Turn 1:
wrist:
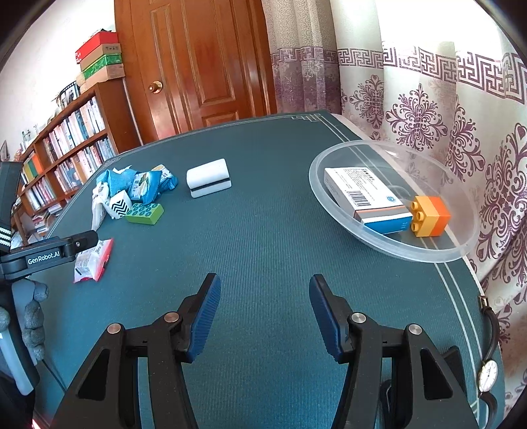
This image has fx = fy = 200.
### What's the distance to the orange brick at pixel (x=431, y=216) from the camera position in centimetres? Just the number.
15.2

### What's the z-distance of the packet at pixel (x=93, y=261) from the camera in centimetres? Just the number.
18.0

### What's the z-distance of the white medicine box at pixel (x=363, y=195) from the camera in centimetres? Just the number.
18.9

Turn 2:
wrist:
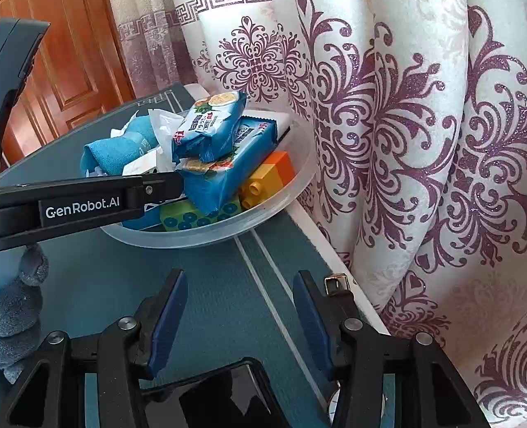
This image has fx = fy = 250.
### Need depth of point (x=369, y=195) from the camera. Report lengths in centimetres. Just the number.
12.8

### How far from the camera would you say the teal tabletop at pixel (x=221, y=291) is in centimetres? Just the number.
16.1

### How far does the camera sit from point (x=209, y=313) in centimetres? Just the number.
15.0

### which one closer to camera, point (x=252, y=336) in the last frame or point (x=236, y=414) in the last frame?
point (x=236, y=414) in the last frame

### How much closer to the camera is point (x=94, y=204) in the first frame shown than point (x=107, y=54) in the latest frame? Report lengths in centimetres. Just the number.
48.4

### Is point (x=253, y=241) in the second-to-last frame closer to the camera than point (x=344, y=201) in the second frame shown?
no

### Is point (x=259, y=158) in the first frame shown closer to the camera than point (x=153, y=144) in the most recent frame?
no

